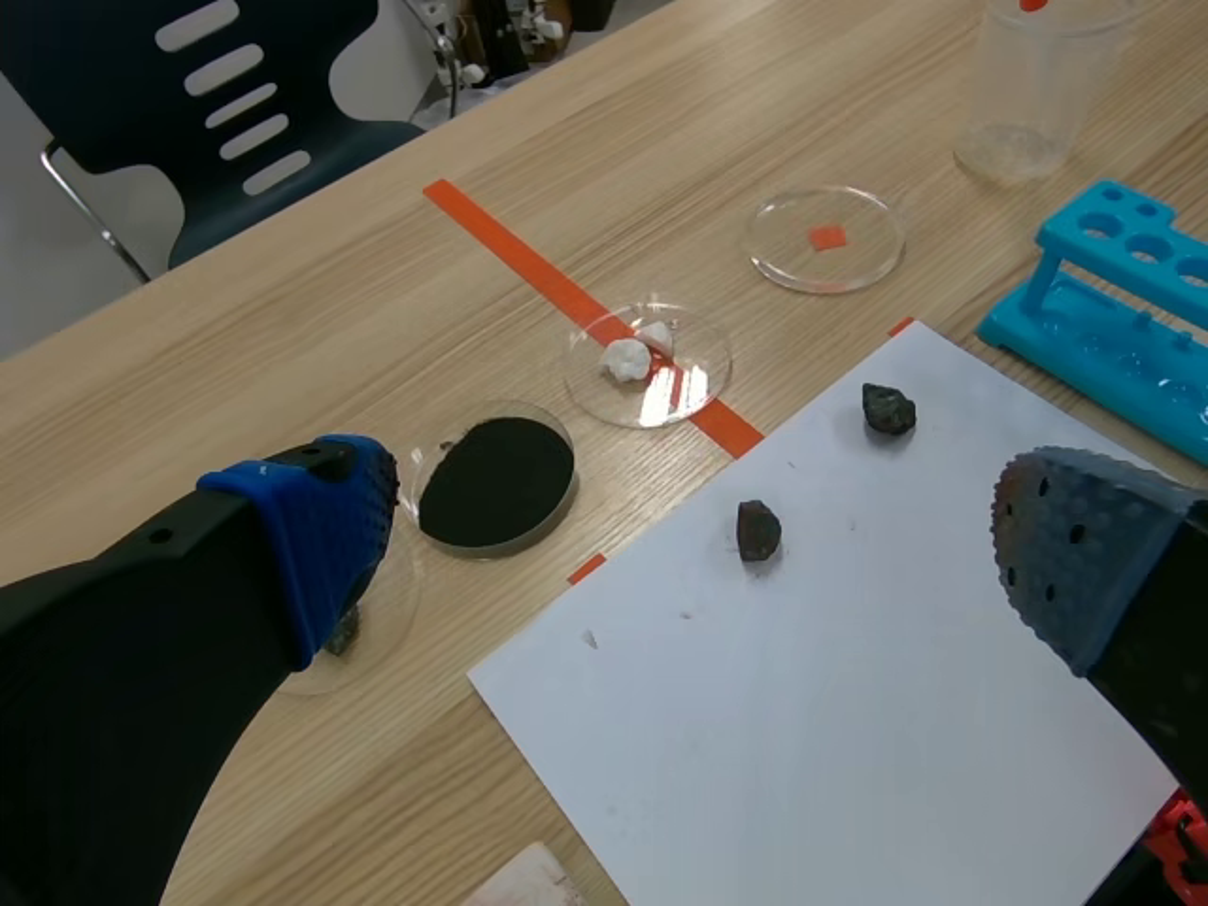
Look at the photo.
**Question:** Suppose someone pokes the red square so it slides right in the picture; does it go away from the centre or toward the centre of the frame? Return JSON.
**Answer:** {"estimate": "away from the centre"}

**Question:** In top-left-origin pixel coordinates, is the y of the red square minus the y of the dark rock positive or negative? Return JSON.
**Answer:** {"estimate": "negative"}

